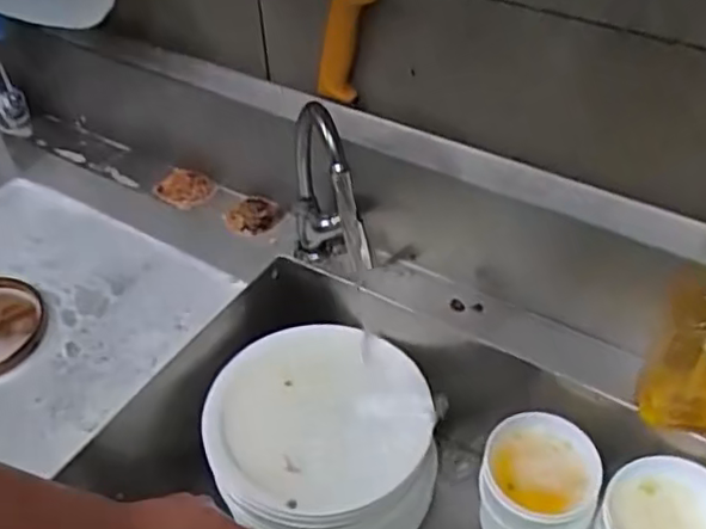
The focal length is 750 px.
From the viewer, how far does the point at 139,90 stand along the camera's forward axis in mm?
979

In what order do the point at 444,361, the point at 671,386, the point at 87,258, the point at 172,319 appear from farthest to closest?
the point at 87,258
the point at 172,319
the point at 444,361
the point at 671,386

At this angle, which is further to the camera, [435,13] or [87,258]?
[87,258]

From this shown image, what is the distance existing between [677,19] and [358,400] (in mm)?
479

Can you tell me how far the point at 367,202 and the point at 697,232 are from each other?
1.198 ft

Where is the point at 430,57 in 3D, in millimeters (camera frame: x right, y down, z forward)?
(74, -197, 720)

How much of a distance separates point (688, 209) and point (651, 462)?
244mm

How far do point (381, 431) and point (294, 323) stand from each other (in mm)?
172

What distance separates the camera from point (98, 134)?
1.107 metres

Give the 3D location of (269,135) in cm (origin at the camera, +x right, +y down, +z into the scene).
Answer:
(-10.4, -16.0, 93.6)

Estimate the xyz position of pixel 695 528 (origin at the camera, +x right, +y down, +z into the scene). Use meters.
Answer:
(0.309, 0.238, 0.671)

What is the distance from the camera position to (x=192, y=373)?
33.23 inches

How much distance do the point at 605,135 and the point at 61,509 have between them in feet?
1.762

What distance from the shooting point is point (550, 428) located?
0.736 meters

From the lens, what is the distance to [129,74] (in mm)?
972

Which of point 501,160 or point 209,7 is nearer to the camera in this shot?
point 501,160

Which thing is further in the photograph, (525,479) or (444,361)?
(444,361)

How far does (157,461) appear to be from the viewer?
94.8 centimetres

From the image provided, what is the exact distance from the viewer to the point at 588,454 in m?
0.720

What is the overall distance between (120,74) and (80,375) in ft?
1.285

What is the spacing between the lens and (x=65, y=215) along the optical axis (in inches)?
43.87

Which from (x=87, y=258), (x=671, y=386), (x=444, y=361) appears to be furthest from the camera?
(x=87, y=258)

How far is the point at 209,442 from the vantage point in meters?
0.772
